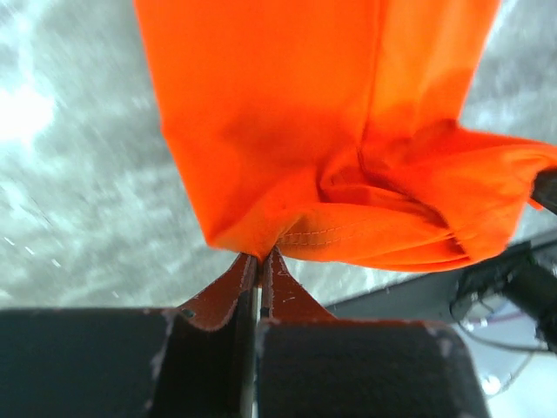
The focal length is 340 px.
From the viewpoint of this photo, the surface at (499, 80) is 0.265 m away.
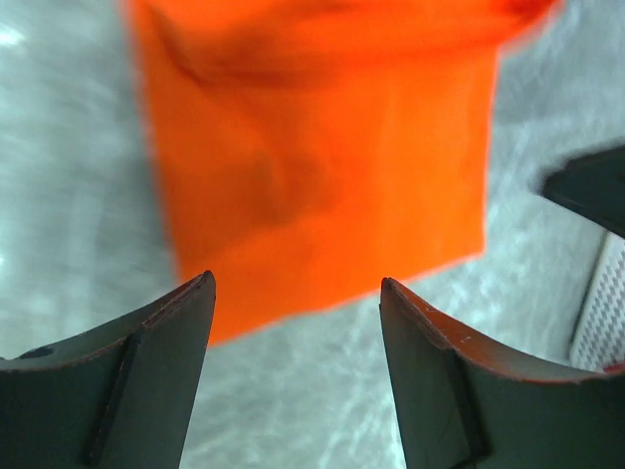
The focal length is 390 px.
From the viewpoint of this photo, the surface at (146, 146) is 0.171 m away.
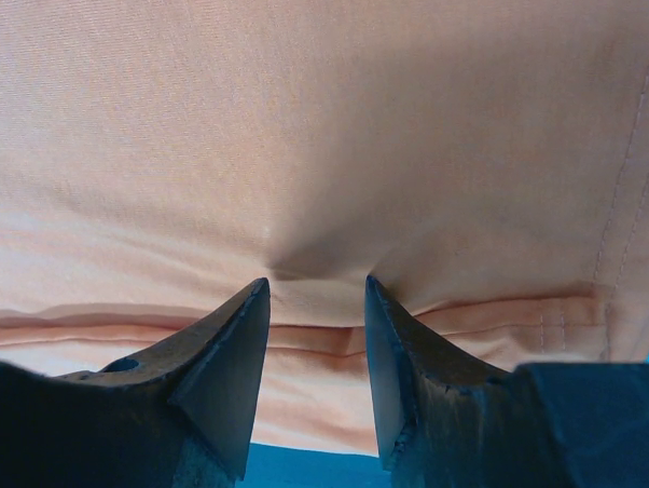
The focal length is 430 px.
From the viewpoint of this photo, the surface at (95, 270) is 0.177 m away.
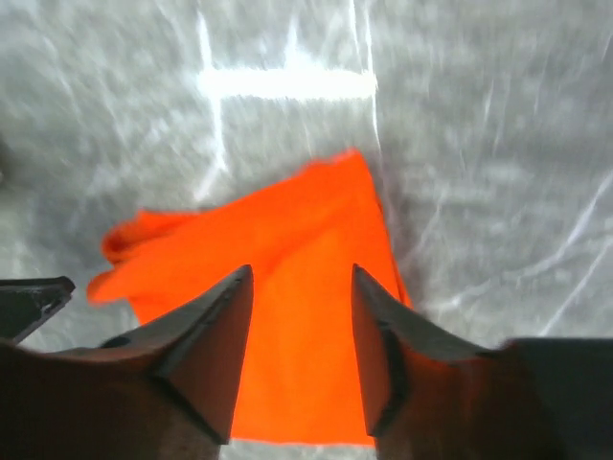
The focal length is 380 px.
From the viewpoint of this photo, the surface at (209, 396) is 0.091 m away.
